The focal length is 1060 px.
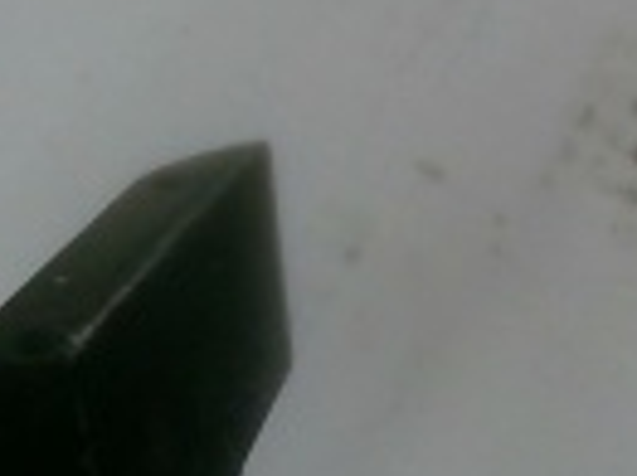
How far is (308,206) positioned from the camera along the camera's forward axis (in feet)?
0.98

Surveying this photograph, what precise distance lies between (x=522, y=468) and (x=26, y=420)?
230 mm

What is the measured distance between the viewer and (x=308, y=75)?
11.75 inches

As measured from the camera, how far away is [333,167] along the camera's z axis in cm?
29.8

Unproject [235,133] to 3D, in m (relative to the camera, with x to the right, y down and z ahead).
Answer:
(-0.021, -0.029, 0.304)

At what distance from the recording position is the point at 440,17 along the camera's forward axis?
28.8 centimetres

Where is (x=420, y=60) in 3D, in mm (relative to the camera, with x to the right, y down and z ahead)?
(28, -49, 290)

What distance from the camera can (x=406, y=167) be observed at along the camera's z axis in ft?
0.96

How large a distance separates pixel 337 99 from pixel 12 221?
9.8cm

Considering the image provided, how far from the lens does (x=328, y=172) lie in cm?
29.8

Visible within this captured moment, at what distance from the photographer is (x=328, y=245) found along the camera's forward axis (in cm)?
29.9

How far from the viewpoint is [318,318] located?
30.0cm

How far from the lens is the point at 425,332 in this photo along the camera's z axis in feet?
0.96

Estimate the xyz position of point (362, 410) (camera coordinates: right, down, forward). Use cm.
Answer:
(1.3, 4.7, 29.8)
